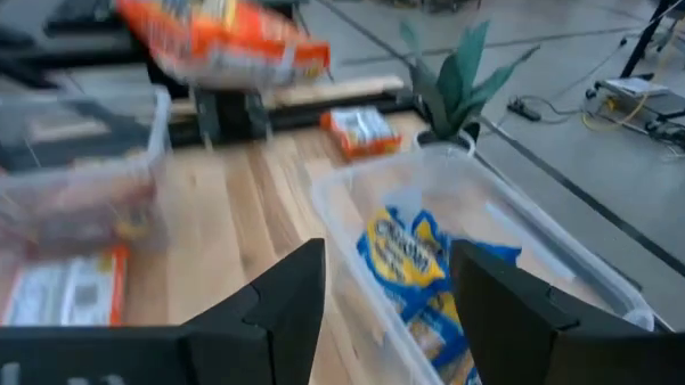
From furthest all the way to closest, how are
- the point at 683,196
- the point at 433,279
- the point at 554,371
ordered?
the point at 683,196
the point at 433,279
the point at 554,371

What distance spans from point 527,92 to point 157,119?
321.0cm

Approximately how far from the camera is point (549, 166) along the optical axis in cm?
225.1

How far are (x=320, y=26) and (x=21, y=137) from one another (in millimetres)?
4040

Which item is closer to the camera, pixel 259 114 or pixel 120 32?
pixel 259 114

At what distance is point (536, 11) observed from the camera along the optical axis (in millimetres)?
4970

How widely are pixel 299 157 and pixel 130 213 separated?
29.3 centimetres

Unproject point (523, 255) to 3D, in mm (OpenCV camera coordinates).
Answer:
(176, 61, 354)

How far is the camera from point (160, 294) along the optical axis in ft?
1.439

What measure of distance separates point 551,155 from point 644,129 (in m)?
0.964

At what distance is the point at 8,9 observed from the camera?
100.8 cm

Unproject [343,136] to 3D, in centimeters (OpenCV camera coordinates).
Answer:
(0.3, -9.9, 65.4)

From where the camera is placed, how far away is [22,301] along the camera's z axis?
0.416 meters

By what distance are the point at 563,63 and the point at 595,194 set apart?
83.13 inches

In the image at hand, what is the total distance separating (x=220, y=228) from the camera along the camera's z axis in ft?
1.722

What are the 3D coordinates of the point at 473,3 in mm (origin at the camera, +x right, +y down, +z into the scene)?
(1841, -2647, 5144)

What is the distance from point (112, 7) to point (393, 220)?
1.017m

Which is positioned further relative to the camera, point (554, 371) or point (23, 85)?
point (23, 85)

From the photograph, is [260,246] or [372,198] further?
[260,246]

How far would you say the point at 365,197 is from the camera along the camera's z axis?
39.9 centimetres

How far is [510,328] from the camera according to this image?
0.071 meters

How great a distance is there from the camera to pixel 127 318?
16.32 inches

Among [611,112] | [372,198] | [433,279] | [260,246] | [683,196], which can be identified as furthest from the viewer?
[611,112]
